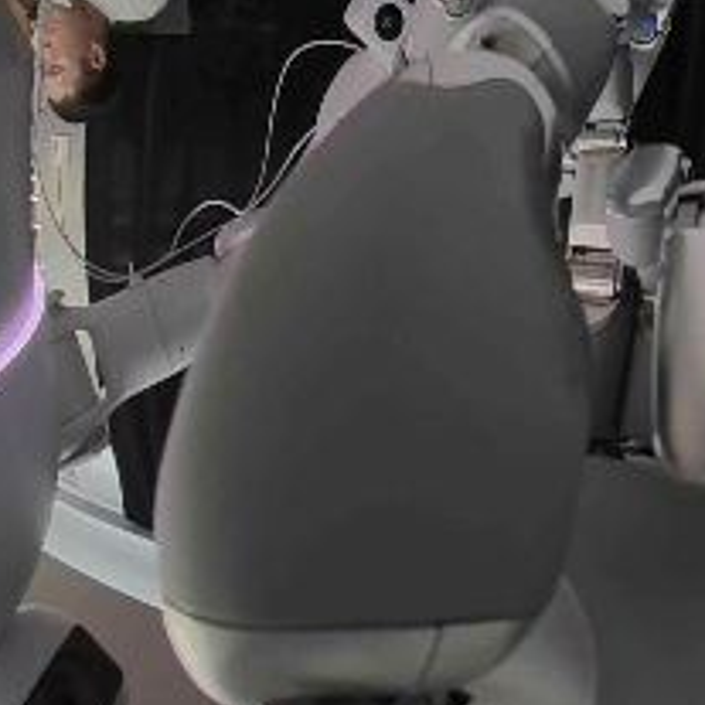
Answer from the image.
Which is further off, the point at (127, 124) or the point at (335, 11)? -> The point at (127, 124).
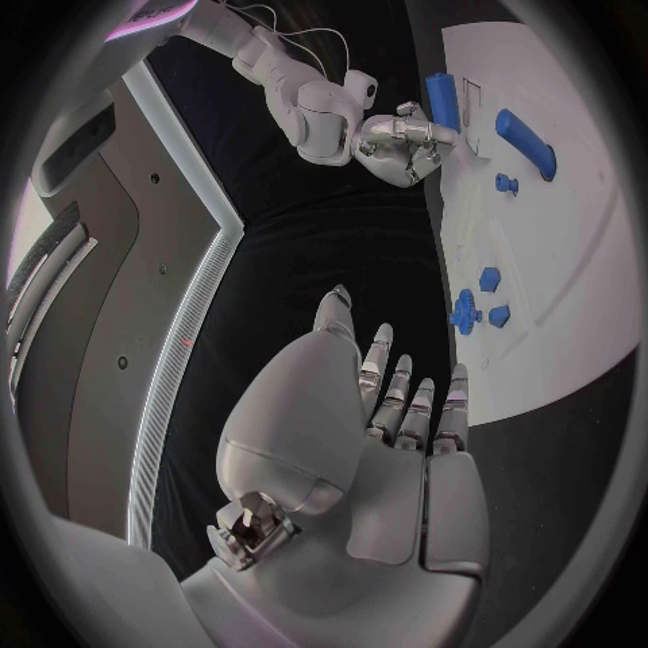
Which is further off, the point at (409, 269) or the point at (173, 255)? -> The point at (173, 255).
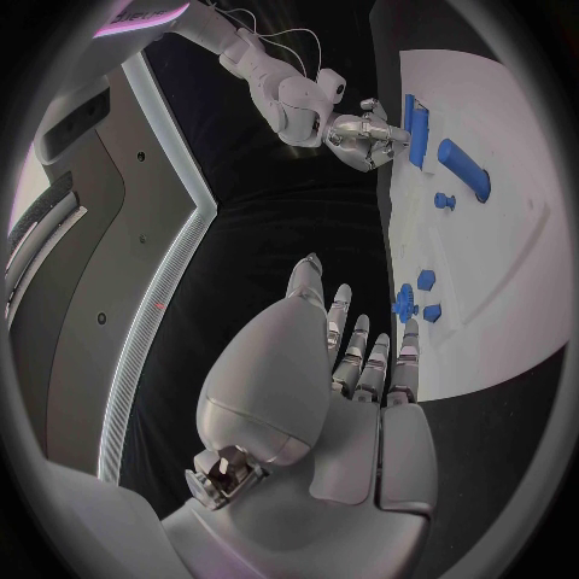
Which is further off, the point at (181, 354) or the point at (214, 264)? -> The point at (214, 264).
